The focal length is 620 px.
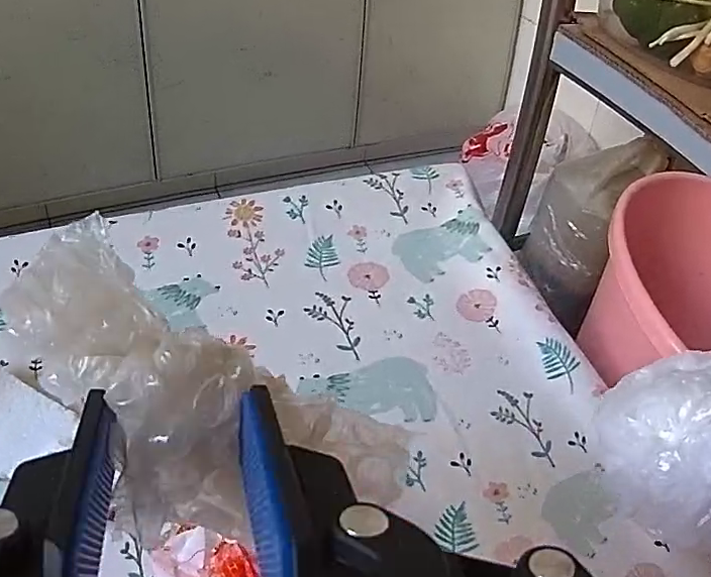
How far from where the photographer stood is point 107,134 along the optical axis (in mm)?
954

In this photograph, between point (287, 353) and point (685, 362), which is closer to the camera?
point (685, 362)

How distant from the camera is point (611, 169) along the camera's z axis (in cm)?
66.0

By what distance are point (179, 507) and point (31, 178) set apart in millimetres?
980

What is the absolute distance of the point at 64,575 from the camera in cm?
6.7

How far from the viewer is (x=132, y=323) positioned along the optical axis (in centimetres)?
11.8

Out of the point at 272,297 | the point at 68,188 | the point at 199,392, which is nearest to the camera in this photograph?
the point at 199,392

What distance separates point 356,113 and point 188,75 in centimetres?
34.6

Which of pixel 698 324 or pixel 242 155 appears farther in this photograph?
pixel 242 155

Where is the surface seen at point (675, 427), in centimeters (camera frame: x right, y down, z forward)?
(9.4, 3.9, 16.0)

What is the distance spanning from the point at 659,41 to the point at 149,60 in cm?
74.6

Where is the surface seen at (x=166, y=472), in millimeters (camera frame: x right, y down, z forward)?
(-38, 39, 121)

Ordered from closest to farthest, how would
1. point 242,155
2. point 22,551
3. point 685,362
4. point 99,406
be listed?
point 22,551 → point 99,406 → point 685,362 → point 242,155

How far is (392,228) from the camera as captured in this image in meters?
0.358

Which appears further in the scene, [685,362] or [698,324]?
[698,324]

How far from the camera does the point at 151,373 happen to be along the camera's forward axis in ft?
0.374

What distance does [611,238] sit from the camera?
1.080ft

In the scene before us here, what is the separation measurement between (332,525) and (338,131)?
44.90 inches

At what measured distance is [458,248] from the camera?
13.89 inches

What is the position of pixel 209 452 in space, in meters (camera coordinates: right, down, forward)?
(-0.029, 0.035, 0.125)

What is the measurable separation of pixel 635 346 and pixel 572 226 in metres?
0.394

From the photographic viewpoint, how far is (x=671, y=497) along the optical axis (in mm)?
157

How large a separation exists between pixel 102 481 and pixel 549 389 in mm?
241
